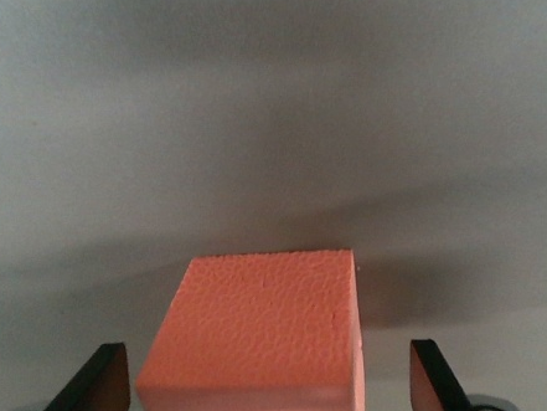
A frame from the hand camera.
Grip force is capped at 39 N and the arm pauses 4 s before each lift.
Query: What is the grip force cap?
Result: 39 N
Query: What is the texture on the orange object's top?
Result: Pebbly, with small dimples
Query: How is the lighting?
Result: Dim, with soft shadows
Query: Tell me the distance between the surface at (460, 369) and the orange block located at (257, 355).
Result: 107 millimeters
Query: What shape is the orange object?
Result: It is a block with flat faces and straight edges.
